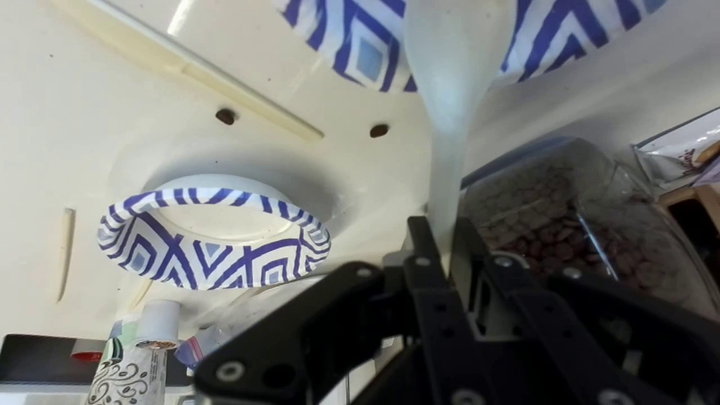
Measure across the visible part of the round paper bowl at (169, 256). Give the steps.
Real size ≈ 14.6 cm
Edges: (97, 238), (329, 238)
Size in the image = 329 - 97 = 232 px
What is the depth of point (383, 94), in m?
0.220
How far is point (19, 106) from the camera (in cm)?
20.7
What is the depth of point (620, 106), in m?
0.242
